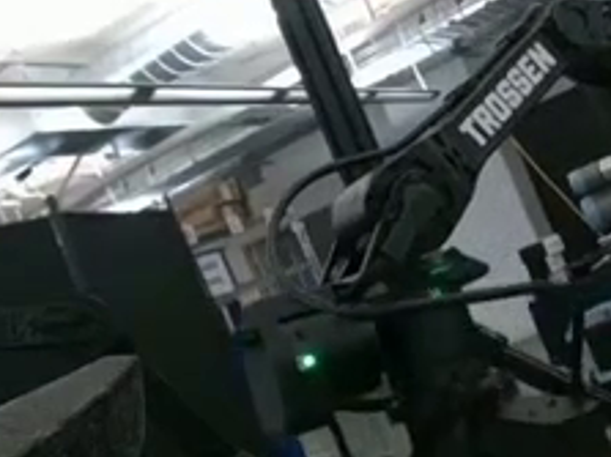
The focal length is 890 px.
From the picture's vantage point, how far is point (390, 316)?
46.9 cm

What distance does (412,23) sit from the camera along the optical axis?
14.540 ft

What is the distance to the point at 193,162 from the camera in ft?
14.913

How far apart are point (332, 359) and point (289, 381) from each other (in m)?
0.026

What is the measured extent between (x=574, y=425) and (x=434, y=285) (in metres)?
0.105

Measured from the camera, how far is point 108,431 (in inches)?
3.77

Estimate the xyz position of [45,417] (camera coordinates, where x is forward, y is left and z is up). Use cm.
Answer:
(8.7, 2.5, -1.8)

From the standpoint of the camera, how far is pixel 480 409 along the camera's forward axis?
46.4 cm

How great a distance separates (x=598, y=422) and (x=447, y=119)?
7.52 inches

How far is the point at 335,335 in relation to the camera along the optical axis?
46.4 cm

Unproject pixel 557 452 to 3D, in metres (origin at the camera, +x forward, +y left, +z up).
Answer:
(0.455, -0.133, -0.119)

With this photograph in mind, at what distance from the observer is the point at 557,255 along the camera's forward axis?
261.9cm

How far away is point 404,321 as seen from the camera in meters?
0.473

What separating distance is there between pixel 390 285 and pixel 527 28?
0.676 feet

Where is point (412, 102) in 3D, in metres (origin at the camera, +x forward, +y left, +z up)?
(4.564, -0.561, 0.652)

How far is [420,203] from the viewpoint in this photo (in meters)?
0.480

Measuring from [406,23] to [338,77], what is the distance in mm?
3787

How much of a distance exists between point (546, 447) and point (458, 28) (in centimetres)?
415.8
